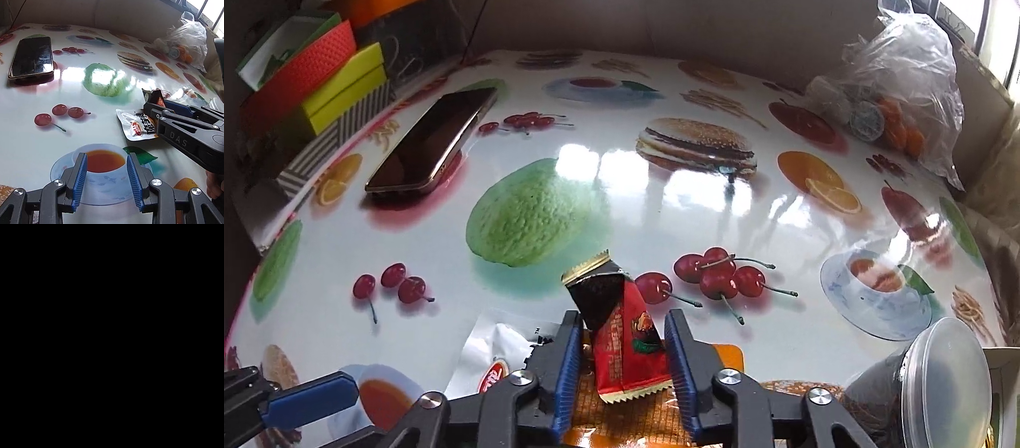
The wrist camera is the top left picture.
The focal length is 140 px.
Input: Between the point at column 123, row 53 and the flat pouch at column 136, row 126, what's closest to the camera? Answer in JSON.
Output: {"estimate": "flat pouch at column 136, row 126"}
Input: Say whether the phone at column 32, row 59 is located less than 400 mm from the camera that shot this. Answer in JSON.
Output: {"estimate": true}
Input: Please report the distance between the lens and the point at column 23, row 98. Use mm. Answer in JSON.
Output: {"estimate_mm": 153}
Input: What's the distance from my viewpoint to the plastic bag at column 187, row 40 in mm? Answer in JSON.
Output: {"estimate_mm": 394}
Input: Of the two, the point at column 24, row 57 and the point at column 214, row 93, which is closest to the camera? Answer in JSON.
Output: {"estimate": "point at column 24, row 57"}
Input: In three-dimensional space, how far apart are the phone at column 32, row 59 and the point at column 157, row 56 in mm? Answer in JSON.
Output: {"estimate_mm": 360}
